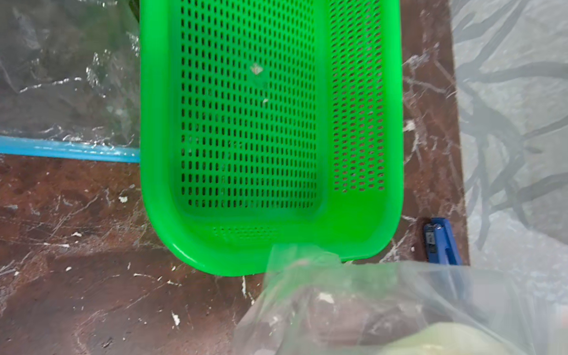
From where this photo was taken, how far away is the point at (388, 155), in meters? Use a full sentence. The point at (388, 155) has a depth from the camera of 0.345 m.
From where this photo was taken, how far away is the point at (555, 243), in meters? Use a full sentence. The point at (555, 243) has a depth from the camera of 0.545 m.
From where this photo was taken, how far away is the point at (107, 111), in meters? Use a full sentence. The point at (107, 111) has a depth from the camera of 0.272 m.
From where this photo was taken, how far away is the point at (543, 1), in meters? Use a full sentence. The point at (543, 1) has a depth from the camera of 0.574 m.
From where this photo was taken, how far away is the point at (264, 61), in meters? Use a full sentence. The point at (264, 61) has a depth from the camera of 0.368 m.
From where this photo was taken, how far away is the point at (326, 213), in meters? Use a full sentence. The point at (326, 213) has a depth from the camera of 0.382 m.
